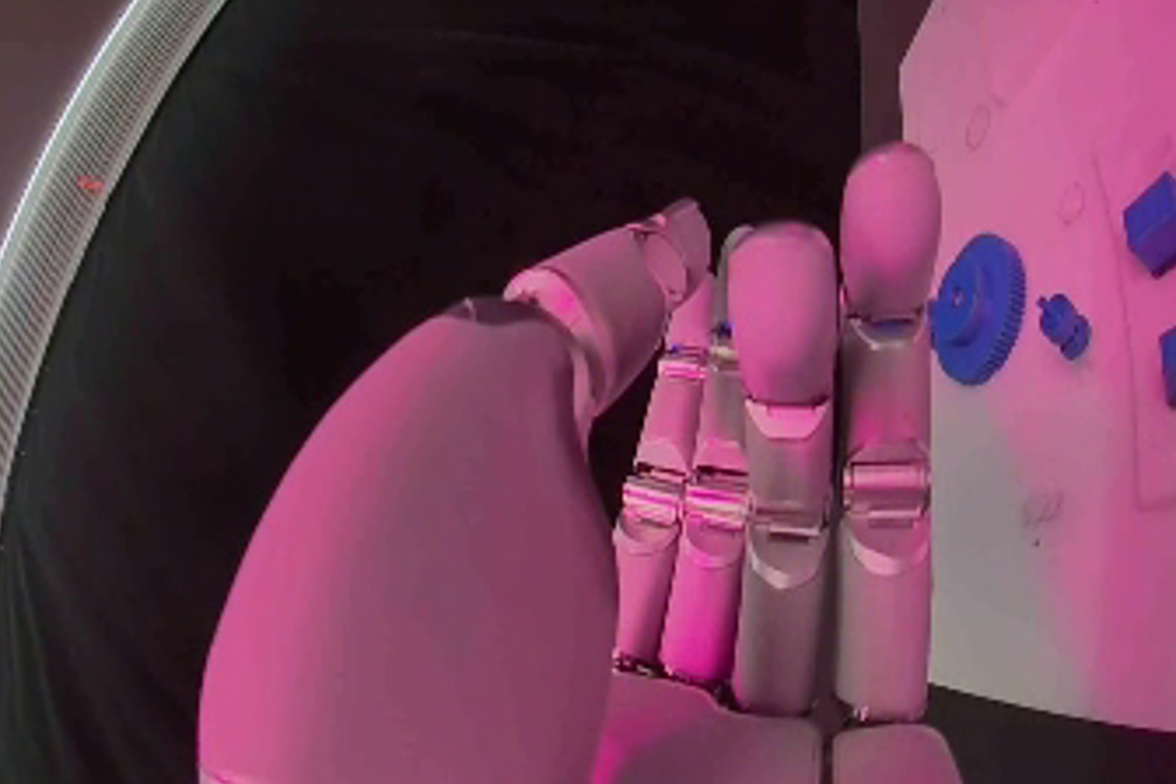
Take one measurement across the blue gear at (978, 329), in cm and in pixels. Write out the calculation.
Actual size ~ 5.3 cm
Edges: (978, 236), (978, 383)
Size in pixels = 383 - 236 = 147 px
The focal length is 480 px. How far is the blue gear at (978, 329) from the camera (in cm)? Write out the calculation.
Depth = focal length * actual size / size in pixels = 480 * 5.3 / 147 = 17.3 cm
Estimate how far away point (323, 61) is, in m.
0.853
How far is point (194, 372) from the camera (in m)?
0.720
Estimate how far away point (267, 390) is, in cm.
69.9
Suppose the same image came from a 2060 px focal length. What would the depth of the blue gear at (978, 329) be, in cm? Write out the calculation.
Depth = focal length * actual size / size in pixels = 2060 * 5.3 / 147 = 74.3 cm
